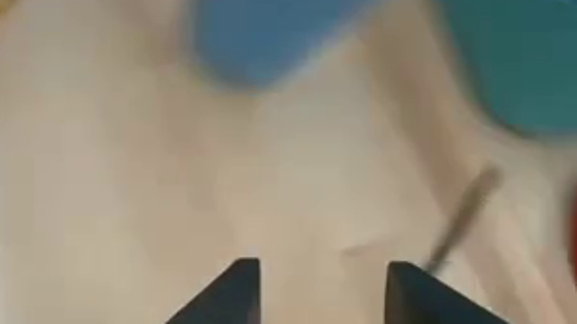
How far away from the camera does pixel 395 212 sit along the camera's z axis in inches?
11.87

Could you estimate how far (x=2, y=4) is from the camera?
0.851ft

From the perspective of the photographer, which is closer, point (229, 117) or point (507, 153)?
point (229, 117)

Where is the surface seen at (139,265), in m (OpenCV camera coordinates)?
(-0.059, 0.041, 0.240)

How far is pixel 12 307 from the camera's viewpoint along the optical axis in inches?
8.45

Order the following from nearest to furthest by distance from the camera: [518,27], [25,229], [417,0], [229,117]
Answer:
[25,229], [229,117], [518,27], [417,0]

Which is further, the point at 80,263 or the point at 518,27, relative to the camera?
the point at 518,27

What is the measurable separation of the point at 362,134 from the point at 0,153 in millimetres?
167

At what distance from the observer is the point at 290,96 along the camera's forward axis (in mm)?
303

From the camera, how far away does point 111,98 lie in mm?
263

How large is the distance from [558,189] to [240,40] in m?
0.211

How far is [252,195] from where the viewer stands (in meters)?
0.273

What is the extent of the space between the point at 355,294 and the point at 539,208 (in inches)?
5.27

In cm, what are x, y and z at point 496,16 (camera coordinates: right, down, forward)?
(10.7, -7.5, 32.5)

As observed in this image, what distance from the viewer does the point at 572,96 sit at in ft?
1.028

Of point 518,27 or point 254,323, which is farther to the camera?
point 518,27

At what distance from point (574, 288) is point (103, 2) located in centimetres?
28.0

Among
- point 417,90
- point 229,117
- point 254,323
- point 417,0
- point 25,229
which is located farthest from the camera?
point 417,0

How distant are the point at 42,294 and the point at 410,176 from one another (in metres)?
0.183

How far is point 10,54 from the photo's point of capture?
0.252m

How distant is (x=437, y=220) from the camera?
31.1 cm

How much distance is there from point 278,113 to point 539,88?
5.30 inches

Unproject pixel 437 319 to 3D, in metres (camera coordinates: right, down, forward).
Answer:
(0.020, 0.021, 0.081)
